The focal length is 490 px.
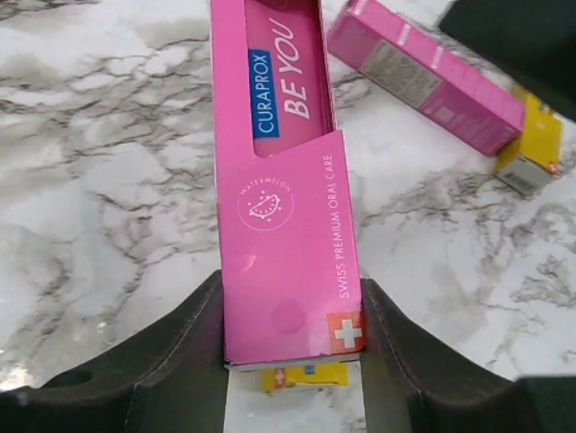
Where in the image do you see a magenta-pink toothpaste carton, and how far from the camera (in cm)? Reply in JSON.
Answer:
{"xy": [281, 161], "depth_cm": 13.8}

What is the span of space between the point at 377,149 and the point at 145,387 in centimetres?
30.2

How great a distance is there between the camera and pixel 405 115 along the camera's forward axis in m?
0.377

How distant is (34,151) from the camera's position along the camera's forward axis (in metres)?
0.265

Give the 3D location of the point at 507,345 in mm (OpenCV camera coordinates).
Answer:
(150, 88, 324)

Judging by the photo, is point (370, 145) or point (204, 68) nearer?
point (204, 68)

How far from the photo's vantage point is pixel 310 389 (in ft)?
0.869

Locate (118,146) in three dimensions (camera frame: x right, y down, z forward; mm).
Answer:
(-94, -39, 283)

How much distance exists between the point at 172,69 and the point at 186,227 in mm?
106

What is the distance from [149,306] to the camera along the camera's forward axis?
254 mm

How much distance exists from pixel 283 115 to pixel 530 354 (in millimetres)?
277

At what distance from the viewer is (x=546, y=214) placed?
391 mm

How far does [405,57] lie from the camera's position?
1.153ft

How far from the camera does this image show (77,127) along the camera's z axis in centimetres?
27.9

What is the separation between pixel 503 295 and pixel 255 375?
0.192 meters

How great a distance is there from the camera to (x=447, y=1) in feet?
1.504

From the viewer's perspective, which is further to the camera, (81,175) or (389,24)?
(389,24)

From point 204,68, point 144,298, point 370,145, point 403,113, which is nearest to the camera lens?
point 144,298
